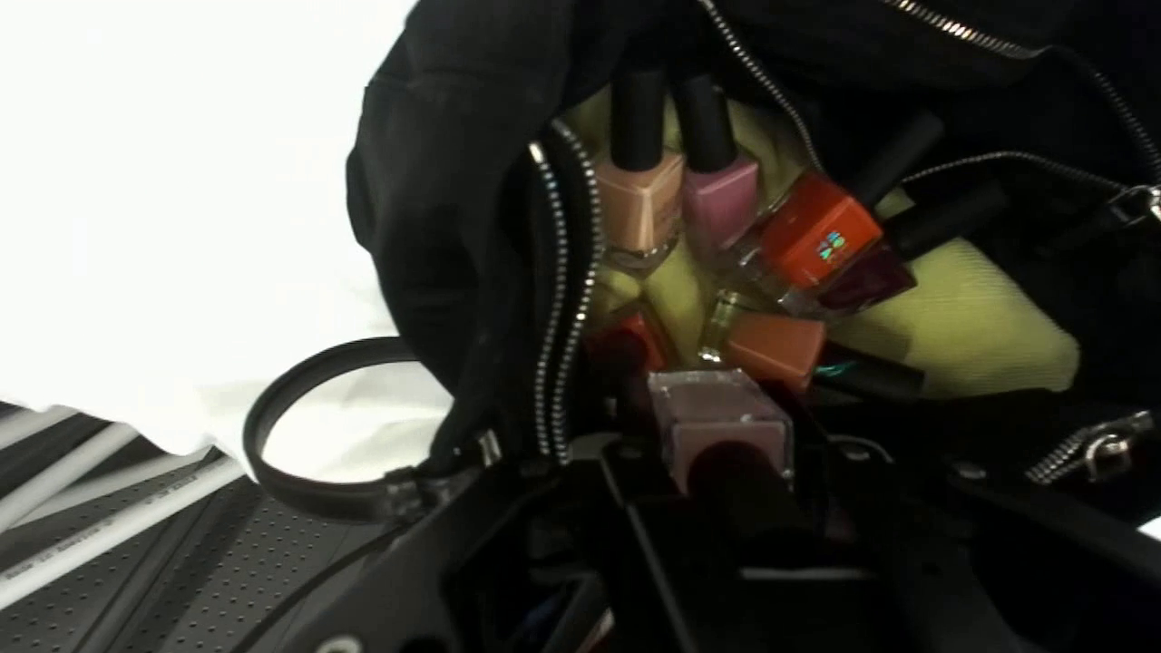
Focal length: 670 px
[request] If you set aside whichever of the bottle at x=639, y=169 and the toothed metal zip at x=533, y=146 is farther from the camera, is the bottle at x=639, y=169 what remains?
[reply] no
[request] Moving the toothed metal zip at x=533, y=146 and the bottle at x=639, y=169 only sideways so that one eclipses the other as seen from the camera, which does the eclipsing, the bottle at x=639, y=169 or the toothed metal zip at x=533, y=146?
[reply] the toothed metal zip
